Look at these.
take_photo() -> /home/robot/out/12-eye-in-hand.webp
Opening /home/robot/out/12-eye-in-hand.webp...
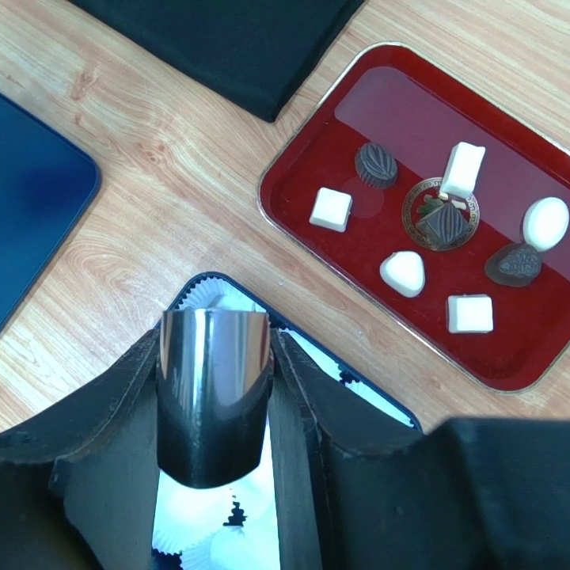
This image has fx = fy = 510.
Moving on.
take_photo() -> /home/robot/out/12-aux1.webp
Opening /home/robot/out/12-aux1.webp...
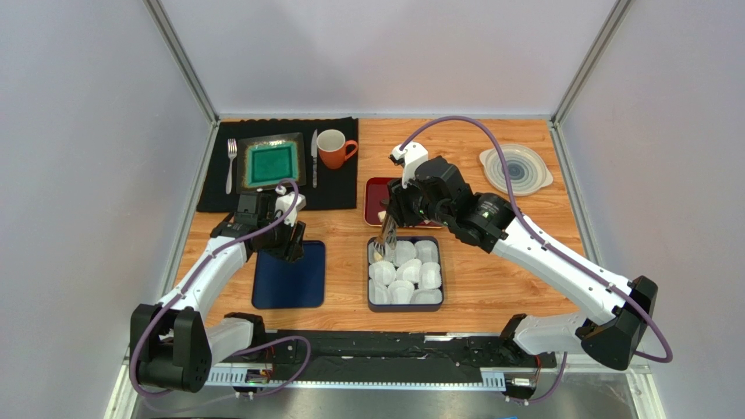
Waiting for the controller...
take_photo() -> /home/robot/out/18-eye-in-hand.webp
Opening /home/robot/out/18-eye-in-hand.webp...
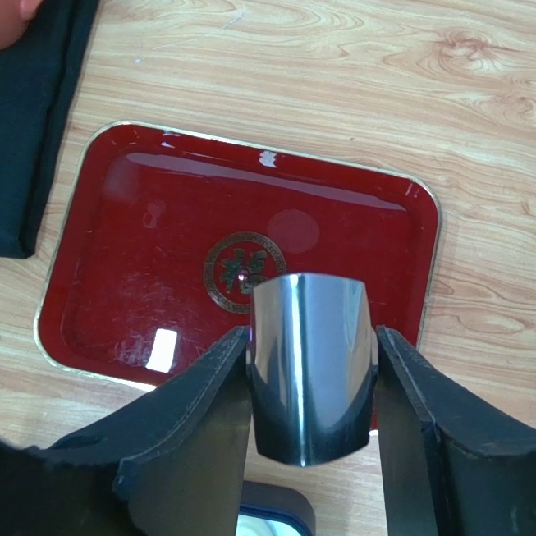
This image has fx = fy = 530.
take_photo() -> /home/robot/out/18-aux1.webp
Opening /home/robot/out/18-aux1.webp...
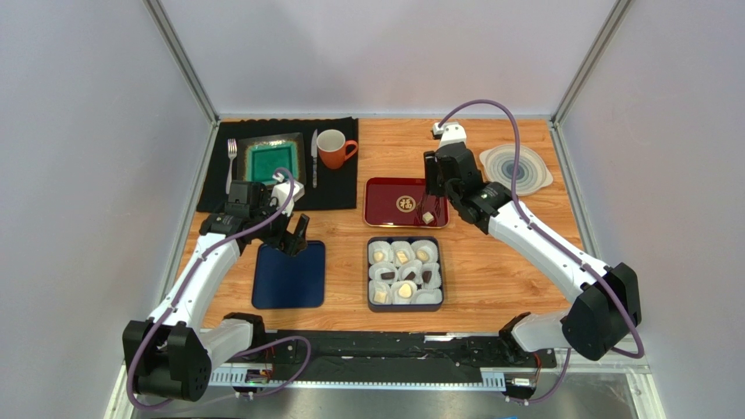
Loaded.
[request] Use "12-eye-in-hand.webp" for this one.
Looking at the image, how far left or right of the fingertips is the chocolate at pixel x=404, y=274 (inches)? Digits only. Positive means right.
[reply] +5.3
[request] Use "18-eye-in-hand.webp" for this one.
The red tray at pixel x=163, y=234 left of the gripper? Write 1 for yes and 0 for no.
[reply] 1
